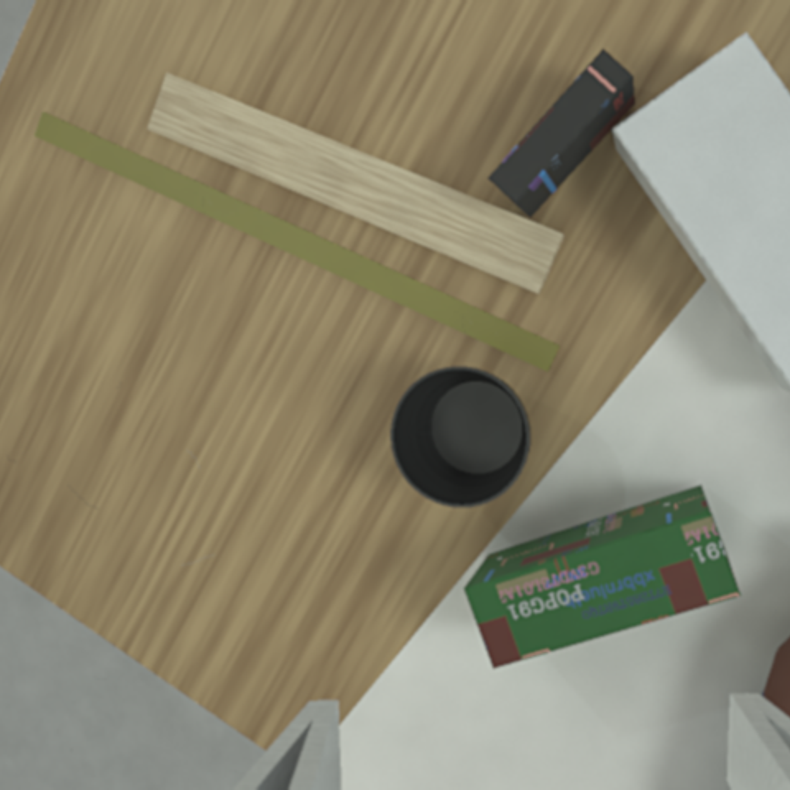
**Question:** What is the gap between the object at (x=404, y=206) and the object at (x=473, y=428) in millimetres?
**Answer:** 35 mm

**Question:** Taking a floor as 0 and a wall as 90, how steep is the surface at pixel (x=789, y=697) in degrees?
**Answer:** 56°

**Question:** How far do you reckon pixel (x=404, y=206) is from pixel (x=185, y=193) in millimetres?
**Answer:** 90 mm

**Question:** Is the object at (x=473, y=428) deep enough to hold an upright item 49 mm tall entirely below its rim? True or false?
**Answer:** False

